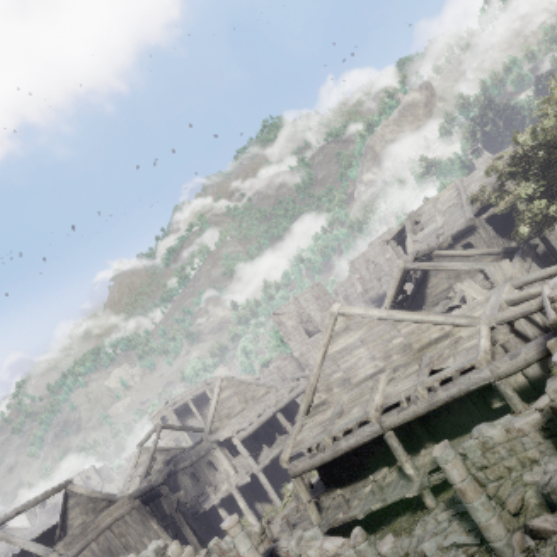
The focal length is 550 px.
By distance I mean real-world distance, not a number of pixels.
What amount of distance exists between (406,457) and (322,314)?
3518cm

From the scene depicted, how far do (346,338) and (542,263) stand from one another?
50.1ft

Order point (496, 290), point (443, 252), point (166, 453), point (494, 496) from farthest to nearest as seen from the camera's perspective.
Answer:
point (166, 453) > point (443, 252) > point (496, 290) > point (494, 496)

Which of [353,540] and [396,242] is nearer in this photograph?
[353,540]

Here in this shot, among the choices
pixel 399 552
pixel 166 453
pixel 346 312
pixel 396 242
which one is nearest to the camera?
pixel 399 552

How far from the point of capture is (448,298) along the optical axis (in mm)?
29836

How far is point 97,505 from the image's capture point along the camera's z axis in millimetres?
31311

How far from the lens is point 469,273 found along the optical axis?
31.9 m

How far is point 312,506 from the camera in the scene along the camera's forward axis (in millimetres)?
20308

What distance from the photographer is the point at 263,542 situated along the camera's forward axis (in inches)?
757

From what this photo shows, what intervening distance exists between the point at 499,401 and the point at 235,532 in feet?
34.7

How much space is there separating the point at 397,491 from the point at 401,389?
342cm

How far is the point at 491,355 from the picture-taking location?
658 inches

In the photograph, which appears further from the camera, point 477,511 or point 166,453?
point 166,453

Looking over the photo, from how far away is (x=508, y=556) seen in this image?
12.0 meters

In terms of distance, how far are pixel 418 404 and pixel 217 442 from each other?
2151cm

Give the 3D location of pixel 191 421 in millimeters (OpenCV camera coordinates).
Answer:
(-9859, 16469, 61756)

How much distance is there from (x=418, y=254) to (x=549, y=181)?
7.68 metres

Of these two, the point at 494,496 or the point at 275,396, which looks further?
the point at 275,396

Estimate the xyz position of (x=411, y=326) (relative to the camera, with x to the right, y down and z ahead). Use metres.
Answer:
(4.83, 1.78, 19.68)

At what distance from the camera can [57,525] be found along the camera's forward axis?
33.6 m

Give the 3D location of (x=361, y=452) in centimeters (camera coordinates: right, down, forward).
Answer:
(332, 693, 2134)

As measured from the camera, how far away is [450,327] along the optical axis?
62.4 ft
